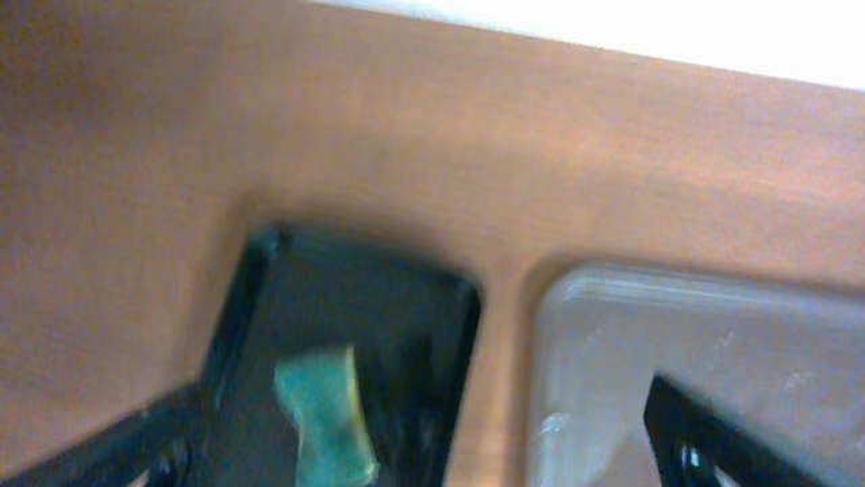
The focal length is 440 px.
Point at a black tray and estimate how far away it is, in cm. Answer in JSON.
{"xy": [406, 310], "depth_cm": 38.7}
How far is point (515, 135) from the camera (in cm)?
44.9
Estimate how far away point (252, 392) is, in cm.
36.2
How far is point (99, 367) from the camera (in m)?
0.37
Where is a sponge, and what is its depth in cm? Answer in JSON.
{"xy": [326, 413], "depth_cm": 35.0}
